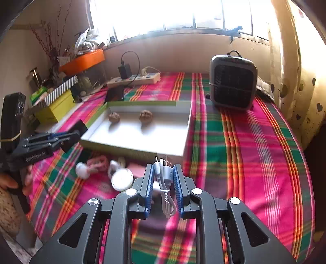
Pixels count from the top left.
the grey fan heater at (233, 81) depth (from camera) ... 9.0 in
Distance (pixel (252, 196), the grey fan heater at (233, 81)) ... 9.3 in
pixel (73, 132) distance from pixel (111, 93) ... 12.4 in
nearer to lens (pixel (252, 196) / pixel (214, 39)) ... pixel (252, 196)
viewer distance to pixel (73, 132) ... 7.3 in
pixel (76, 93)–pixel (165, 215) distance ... 29.1 in
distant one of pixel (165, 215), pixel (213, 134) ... pixel (213, 134)
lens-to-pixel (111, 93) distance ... 17.7 in
